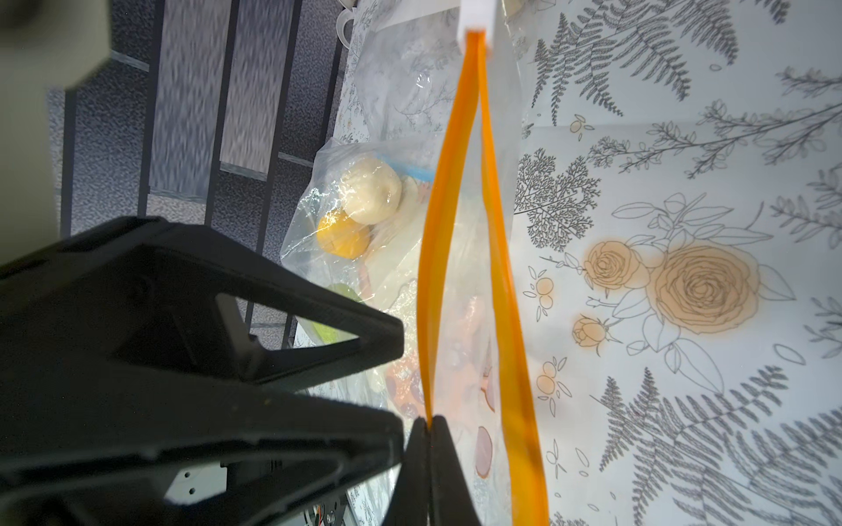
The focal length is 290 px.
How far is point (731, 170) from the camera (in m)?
0.136
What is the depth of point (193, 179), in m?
0.530
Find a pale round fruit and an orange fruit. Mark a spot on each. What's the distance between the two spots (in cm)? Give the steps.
Pale round fruit: pixel (369, 183), depth ~ 31.6 cm
Orange fruit: pixel (343, 238), depth ~ 34.5 cm
Gap across the image ~ 6.4 cm
Depth gap = 34.5 - 31.6 = 2.9 cm
Straight-line distance = sqrt(gap across the image**2 + depth gap**2) = sqrt(6.4**2 + 2.9**2) = 7.0 cm
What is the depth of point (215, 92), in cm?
51.5
